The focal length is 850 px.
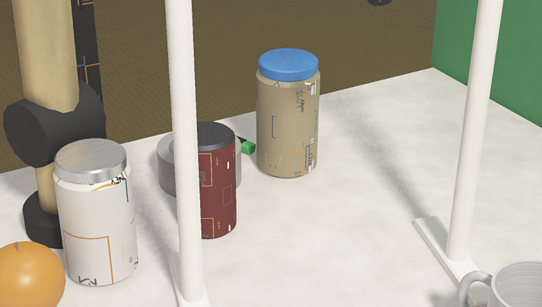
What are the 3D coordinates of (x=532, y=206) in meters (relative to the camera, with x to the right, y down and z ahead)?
(0.318, 0.064, 1.039)

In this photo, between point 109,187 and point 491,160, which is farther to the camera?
point 491,160

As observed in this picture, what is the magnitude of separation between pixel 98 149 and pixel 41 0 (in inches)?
6.16

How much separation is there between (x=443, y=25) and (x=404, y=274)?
56.8cm

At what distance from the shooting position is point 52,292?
2.703ft

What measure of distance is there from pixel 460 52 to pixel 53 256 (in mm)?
760

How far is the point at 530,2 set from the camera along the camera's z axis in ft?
3.884

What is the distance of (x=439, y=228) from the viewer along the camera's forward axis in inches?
38.38

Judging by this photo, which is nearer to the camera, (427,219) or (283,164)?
(427,219)

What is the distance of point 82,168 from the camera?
0.833 m

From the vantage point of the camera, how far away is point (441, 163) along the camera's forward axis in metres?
1.128

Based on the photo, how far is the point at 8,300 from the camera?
80.7 cm

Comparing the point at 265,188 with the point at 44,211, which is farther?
the point at 265,188

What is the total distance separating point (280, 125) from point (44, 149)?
297 mm

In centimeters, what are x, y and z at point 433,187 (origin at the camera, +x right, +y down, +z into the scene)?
(20.4, 4.3, 107.5)

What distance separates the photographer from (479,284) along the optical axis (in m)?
0.886

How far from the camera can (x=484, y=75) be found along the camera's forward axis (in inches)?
31.99
